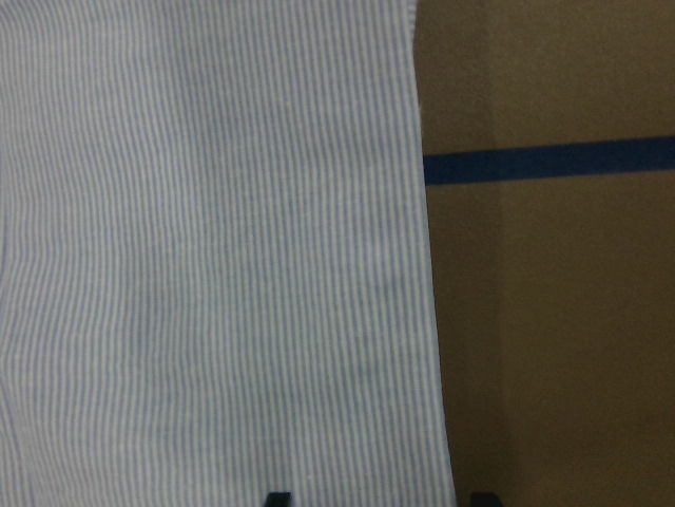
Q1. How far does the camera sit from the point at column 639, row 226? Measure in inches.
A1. 5.8 in

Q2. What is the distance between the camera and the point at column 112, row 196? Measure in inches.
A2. 6.9 in

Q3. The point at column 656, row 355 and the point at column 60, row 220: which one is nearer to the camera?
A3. The point at column 656, row 355

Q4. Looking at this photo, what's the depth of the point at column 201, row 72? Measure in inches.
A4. 6.5 in

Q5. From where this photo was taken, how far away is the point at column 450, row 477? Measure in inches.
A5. 6.2 in

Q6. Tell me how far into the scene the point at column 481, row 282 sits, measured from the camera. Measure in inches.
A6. 6.2 in

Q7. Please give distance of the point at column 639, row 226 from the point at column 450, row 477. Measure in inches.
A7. 3.9 in

